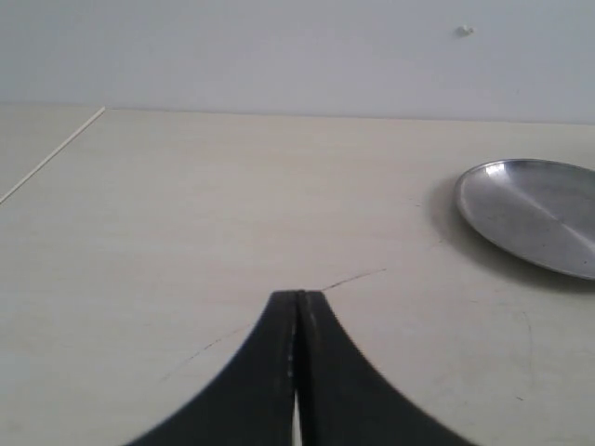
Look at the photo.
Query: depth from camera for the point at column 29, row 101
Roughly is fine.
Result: approx. 714 mm
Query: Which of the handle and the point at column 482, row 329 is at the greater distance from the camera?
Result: I'd need a view that shows the handle, and this one doesn't.
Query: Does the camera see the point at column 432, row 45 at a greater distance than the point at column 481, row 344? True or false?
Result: true
